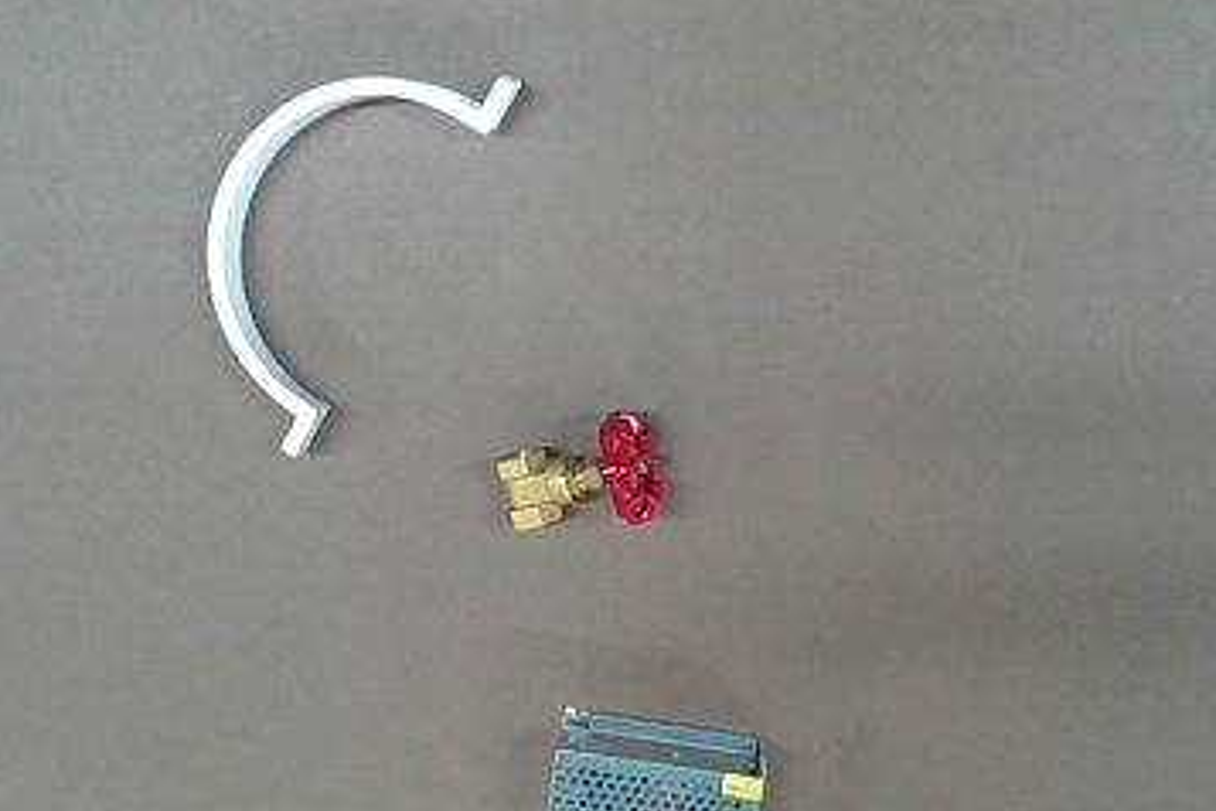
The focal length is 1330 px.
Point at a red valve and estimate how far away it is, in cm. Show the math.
Position in the image: (635, 461)
Edges: (625, 409), (638, 521)
Size in the image = √((638 − 625)² + (521 − 409)²) = 113 px
Actual size ≈ 5.1 cm
Distance = focal length × actual size / size in the image = 1330 × 5.1 / 113 = 60.0 cm
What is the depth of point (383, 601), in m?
0.647
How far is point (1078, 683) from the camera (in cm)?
64.0
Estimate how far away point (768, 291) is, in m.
0.612
